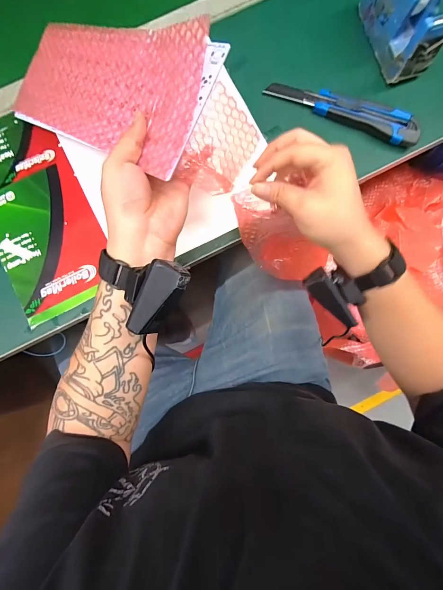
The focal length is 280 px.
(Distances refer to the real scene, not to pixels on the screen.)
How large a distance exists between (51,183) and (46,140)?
2.37 inches

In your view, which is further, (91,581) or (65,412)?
(65,412)

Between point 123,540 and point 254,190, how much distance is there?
29.6cm

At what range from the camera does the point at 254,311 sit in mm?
505

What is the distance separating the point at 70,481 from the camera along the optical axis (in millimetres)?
234

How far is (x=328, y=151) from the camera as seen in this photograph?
0.246 meters

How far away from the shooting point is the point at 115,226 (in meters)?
0.253

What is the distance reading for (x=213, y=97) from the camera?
29.0cm

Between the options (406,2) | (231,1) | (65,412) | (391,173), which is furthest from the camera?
(391,173)

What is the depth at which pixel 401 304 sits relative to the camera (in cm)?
33.0

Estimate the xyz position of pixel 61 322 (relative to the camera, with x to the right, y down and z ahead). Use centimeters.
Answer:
(-21.1, 3.6, 37.3)

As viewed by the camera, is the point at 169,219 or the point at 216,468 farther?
the point at 169,219

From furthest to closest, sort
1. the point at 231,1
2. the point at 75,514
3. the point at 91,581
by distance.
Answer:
1. the point at 231,1
2. the point at 75,514
3. the point at 91,581

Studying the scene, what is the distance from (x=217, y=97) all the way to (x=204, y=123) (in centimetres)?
3.1

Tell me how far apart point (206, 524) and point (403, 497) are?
0.420ft

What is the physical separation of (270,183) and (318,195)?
4.8 centimetres

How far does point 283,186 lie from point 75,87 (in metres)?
0.274

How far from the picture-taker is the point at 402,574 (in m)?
0.149

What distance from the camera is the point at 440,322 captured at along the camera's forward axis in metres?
0.305

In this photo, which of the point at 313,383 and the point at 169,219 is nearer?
the point at 169,219

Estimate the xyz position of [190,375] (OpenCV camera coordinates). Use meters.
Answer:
(-0.055, 0.141, 0.498)

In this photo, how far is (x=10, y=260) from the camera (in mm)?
376

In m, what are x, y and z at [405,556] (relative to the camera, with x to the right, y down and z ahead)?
(0.101, 0.144, 0.155)
